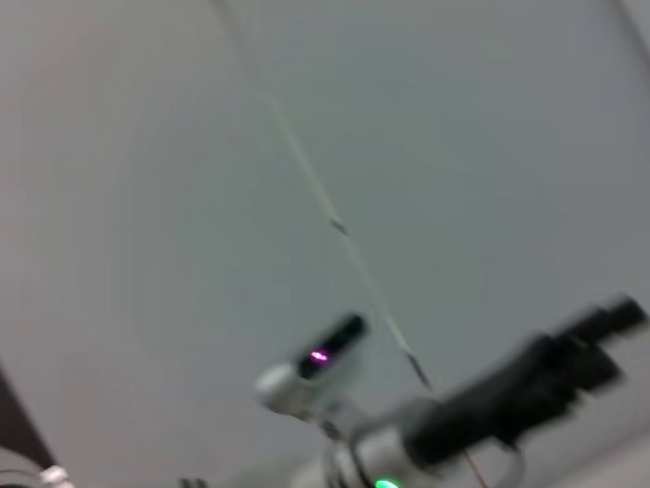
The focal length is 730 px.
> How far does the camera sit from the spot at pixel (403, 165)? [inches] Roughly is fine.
28
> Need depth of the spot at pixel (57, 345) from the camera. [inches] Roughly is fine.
28
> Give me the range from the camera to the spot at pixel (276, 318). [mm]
712
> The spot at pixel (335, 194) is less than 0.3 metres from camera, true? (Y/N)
N.
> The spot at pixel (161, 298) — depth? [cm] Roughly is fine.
71
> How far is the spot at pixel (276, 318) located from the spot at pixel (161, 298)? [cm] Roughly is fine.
11
